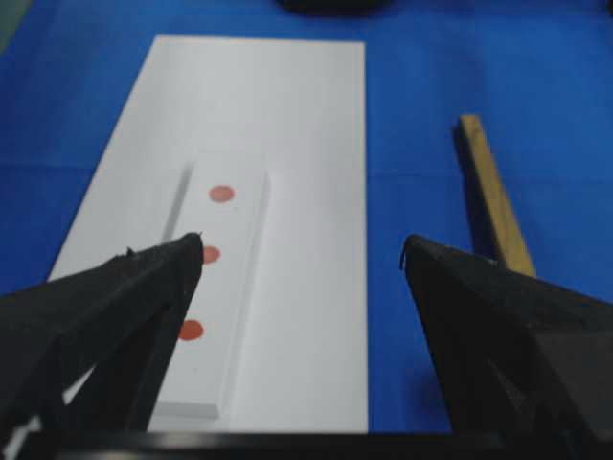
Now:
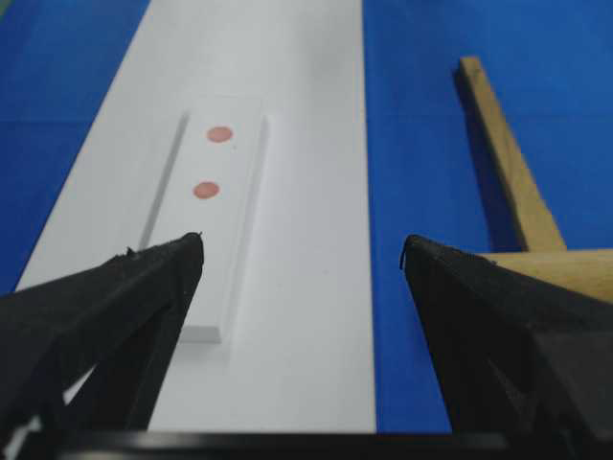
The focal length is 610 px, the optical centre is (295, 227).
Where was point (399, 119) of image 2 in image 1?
[399, 179]
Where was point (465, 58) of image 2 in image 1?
[464, 116]
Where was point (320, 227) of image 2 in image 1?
[319, 295]
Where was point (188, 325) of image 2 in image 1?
[188, 401]
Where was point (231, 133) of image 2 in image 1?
[232, 193]
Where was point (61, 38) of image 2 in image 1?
[64, 77]
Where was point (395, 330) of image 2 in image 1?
[390, 408]
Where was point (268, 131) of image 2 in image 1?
[269, 189]
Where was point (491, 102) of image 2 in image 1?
[490, 166]
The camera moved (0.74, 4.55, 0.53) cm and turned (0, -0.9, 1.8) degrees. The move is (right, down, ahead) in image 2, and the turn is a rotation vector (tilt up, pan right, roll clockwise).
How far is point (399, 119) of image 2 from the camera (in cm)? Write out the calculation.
In image 1: (399, 179)
Lens distortion: small
With the camera's turn undone = (399, 179) rotated by (0, 0.9, -1.8) degrees = (407, 175)
Shift in y = 175 - 119 = 56 px
Pixels from centre = 175 - 227 = -52 px
Depth = (focal length · move down - pixels from centre · move ahead) / shift = (610 · 4.55 - (-52) · 0.53) / 56 = (2775.5 - (-27.56)) / 56 = 2803.06 / 56 = 50.1 cm
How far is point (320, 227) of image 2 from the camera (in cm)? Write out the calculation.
In image 1: (319, 295)
Lens distortion: small
With the camera's turn undone = (319, 295) rotated by (0, 0.9, -1.8) degrees = (331, 294)
Shift in y = 294 - 227 = 67 px
Pixels from centre = 294 - 227 = 67 px
Depth = (focal length · move down - pixels from centre · move ahead) / shift = (610 · 4.55 - 67 · 0.53) / 67 = (2775.5 - 35.51) / 67 = 2739.99 / 67 = 40.9 cm
